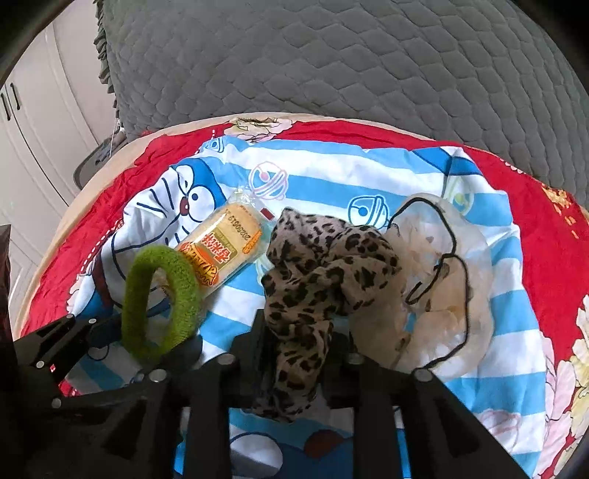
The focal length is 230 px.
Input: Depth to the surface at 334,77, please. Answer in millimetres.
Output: It's about 283 mm away.
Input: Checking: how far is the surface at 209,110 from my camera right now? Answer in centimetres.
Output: I'd say 38.3 cm.
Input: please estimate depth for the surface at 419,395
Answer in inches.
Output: It's roughly 2.2 in from the lens.
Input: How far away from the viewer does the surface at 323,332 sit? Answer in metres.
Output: About 0.089 m.
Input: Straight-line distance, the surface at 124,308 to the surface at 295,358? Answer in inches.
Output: Roughly 5.0 in.
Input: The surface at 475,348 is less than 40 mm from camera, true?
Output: Nope.
